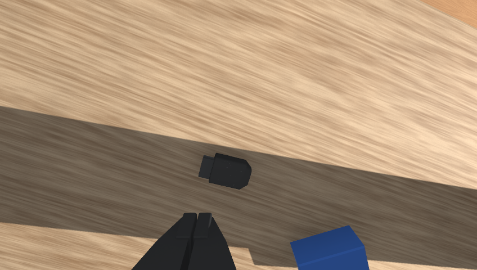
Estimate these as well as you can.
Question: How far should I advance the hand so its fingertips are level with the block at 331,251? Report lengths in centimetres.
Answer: 9.0 cm

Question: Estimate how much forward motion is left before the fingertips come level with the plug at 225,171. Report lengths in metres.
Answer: 0.096 m

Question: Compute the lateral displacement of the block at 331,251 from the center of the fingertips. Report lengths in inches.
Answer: right 4.0 in

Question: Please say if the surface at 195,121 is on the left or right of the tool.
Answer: left

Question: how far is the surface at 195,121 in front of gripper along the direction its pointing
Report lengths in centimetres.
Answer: 11.1 cm

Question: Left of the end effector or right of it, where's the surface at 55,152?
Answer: left

